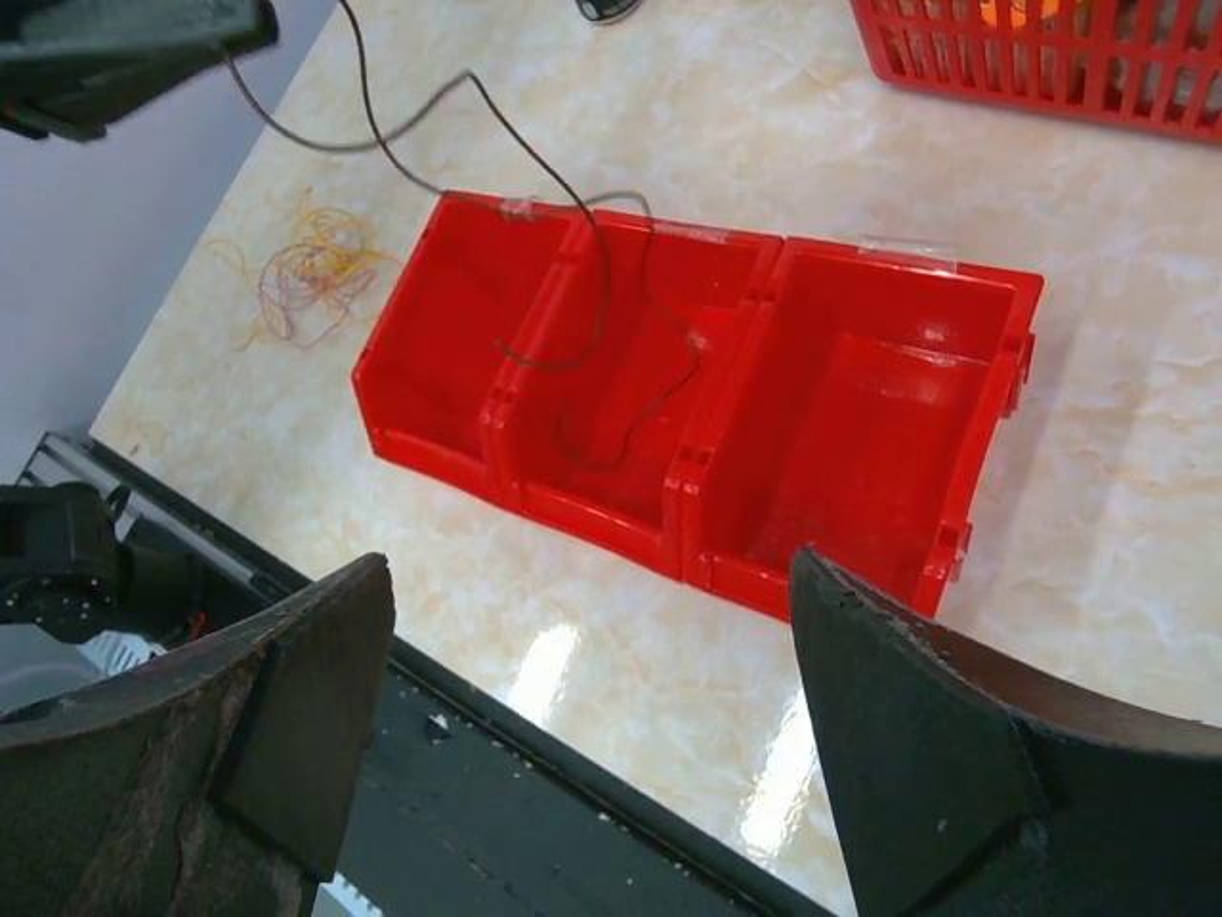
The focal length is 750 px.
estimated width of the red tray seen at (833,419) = 180 mm.
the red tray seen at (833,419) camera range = 415 mm.
